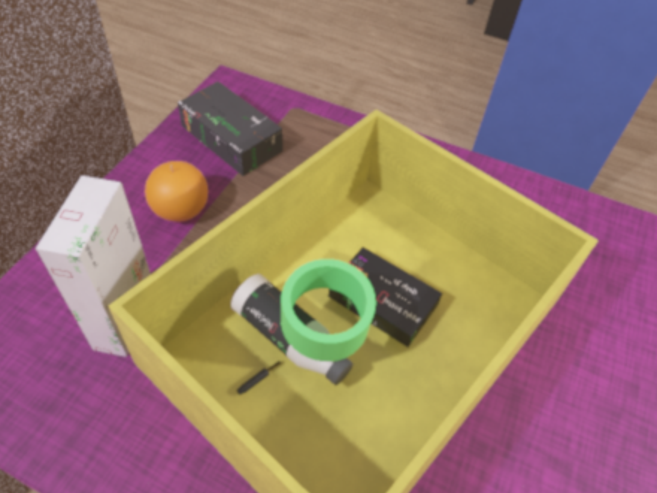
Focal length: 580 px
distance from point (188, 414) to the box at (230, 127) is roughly 0.40 meters
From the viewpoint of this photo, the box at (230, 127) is 0.80 meters away.
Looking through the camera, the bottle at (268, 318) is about 0.62 meters away.
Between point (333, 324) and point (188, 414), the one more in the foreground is point (188, 414).
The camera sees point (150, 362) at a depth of 0.56 meters.
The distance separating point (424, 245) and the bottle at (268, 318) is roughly 0.24 meters.
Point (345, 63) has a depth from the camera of 2.55 meters.
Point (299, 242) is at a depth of 0.74 meters.
